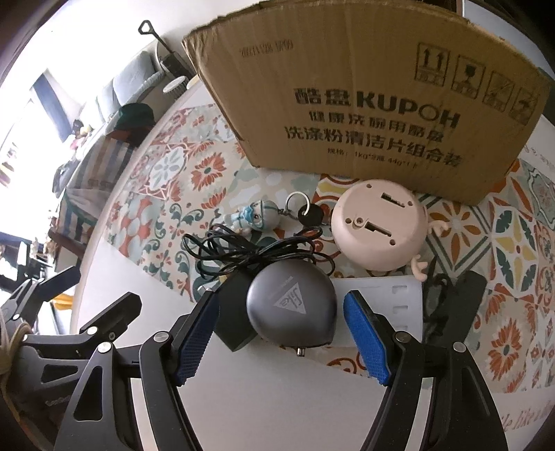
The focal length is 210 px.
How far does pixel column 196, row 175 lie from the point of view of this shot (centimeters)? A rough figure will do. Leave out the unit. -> 25
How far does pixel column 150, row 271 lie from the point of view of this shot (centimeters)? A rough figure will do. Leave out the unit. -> 21
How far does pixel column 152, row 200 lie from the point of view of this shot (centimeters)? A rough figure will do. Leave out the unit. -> 26
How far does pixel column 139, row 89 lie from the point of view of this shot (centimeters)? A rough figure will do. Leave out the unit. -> 113
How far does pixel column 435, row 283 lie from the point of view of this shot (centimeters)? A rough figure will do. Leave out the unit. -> 13
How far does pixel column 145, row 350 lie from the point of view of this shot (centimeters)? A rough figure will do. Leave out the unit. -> 6
